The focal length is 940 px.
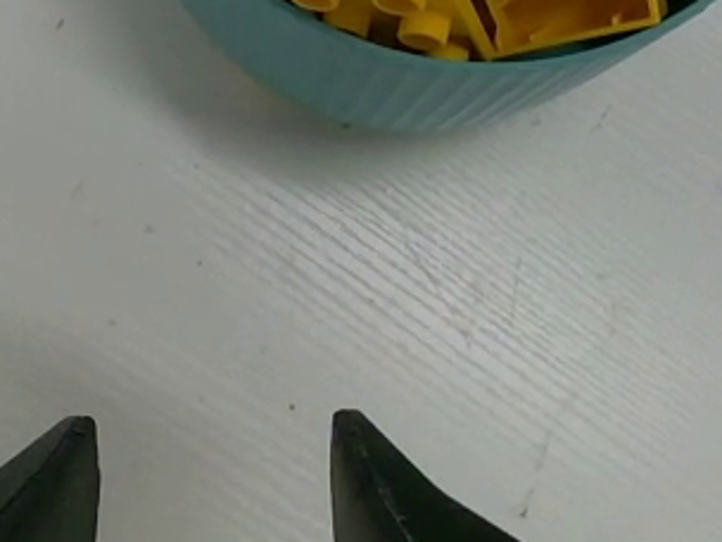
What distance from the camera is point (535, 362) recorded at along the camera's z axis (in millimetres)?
282

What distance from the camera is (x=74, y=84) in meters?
0.265

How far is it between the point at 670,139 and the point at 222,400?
0.153m

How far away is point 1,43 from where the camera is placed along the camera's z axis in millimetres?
262

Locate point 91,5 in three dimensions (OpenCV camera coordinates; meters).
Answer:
(-0.078, -0.076, 0.266)

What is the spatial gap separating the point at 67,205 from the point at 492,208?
4.85 inches

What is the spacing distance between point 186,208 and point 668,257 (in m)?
0.142

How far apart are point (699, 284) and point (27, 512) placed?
23.7 centimetres

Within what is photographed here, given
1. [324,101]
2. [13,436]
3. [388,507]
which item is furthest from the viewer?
[13,436]

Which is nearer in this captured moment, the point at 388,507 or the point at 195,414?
the point at 388,507

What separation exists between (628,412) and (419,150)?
98 mm

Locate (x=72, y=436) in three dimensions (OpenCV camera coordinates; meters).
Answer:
(-0.042, 0.024, 0.134)

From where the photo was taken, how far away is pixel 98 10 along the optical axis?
26.6cm

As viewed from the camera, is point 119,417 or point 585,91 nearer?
point 119,417

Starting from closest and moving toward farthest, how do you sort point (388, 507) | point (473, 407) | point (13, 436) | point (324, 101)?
point (388, 507) < point (324, 101) < point (13, 436) < point (473, 407)

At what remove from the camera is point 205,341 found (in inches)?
10.52

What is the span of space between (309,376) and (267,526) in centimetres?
4.5

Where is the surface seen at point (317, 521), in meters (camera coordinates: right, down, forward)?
(-0.013, 0.073, 0.270)

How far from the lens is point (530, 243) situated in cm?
28.3

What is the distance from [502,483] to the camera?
10.97 inches

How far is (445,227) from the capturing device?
27.9 centimetres

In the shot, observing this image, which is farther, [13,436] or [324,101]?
[13,436]

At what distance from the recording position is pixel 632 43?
188 millimetres
